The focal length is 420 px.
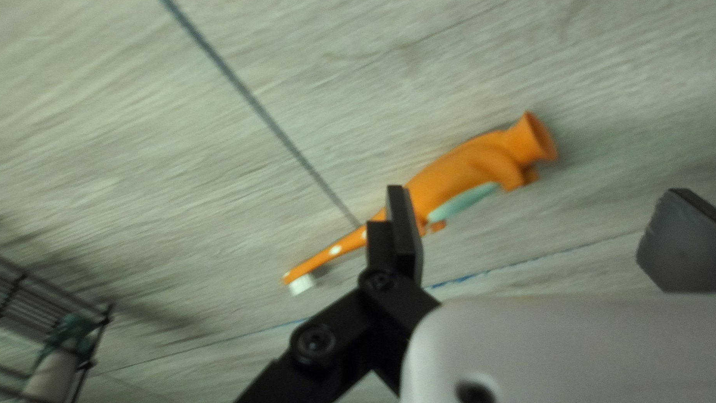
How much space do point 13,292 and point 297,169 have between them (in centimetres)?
18.1

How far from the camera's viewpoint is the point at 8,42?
0.129 metres

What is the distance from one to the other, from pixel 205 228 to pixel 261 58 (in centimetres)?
9.7

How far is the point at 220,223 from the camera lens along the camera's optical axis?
0.198 metres

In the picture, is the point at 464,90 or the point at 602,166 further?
the point at 602,166

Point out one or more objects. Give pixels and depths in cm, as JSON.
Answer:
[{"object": "toothbrush", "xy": [461, 175], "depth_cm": 16.5}, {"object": "holder", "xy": [20, 289], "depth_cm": 23.5}]

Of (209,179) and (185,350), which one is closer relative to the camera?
(209,179)

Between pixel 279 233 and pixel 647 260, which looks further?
pixel 279 233

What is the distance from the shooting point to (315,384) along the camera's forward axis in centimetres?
9.1

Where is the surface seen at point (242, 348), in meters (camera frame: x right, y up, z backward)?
(-0.084, -0.107, -0.305)

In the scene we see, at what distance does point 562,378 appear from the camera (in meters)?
0.067

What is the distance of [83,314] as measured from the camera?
258 millimetres

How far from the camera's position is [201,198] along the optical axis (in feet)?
0.606

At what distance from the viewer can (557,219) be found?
0.677 ft

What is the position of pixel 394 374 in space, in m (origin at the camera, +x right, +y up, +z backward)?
(0.009, -0.044, -0.106)

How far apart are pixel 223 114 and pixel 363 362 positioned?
100 millimetres

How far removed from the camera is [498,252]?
0.737 ft

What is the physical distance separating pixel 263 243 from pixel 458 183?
10.3cm
